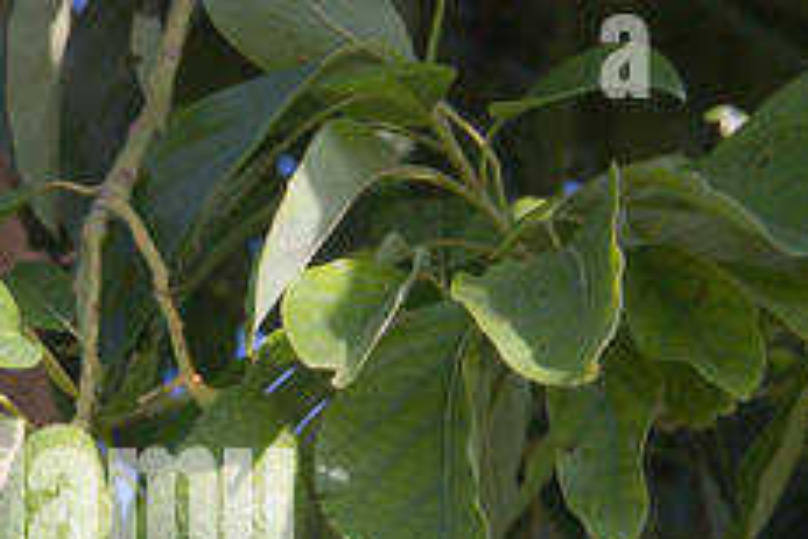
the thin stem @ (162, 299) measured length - 3.1 in
